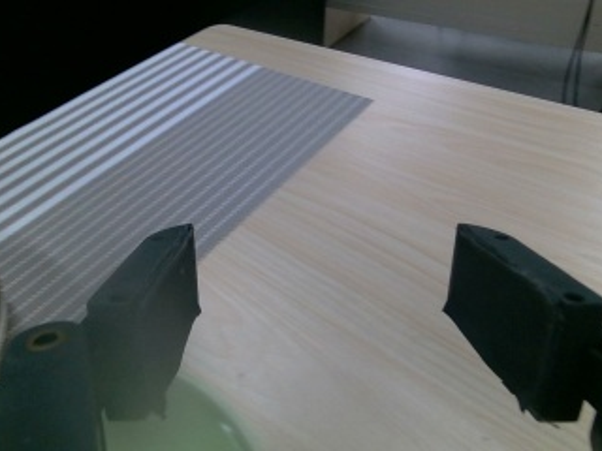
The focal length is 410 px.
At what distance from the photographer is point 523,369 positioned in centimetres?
7.7

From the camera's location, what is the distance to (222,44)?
0.535 meters

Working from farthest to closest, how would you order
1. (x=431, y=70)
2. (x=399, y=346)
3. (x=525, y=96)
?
(x=431, y=70) > (x=525, y=96) > (x=399, y=346)

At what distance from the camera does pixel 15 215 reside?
337mm

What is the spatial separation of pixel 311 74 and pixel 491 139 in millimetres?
209

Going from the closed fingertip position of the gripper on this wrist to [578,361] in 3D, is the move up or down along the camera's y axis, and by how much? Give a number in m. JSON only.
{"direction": "down", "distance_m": 0.017}

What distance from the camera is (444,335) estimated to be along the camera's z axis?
238 mm

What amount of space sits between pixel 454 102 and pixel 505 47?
1729 millimetres

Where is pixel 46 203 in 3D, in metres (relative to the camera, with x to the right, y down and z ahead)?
(-0.221, -0.019, 0.344)

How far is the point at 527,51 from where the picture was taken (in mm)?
1766

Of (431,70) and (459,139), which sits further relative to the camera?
(431,70)

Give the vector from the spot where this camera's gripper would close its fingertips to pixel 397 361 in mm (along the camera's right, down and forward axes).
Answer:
(49, 70, 117)

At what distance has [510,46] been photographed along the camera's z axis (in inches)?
71.47

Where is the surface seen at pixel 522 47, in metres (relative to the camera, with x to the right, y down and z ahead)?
(0.958, -0.772, 1.794)

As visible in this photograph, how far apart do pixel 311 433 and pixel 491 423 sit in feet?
0.295

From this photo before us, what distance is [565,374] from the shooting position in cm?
7.1

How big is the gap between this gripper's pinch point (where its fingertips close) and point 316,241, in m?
0.180

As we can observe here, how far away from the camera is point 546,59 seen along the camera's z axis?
1704mm

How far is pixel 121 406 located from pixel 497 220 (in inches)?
11.19

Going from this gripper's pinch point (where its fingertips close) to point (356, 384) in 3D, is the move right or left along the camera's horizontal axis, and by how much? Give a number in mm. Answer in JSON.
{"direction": "right", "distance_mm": 25}

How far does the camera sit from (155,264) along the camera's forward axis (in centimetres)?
7.8

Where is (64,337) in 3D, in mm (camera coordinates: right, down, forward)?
(-36, 17, 61)

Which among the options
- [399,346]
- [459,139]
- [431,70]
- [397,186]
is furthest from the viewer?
[431,70]

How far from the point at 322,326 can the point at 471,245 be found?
0.553 feet

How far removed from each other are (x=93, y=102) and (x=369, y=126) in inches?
12.39

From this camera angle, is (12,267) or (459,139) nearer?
(12,267)

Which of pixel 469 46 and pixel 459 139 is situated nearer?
pixel 459 139
